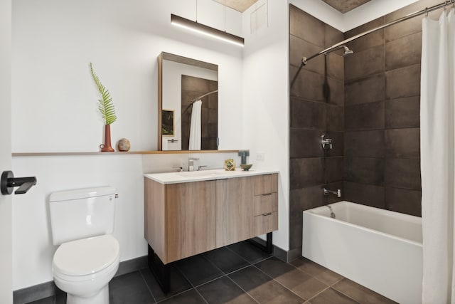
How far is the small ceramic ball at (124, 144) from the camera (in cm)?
213.8
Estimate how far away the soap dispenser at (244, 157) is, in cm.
280.5
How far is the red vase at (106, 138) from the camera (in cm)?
206.1
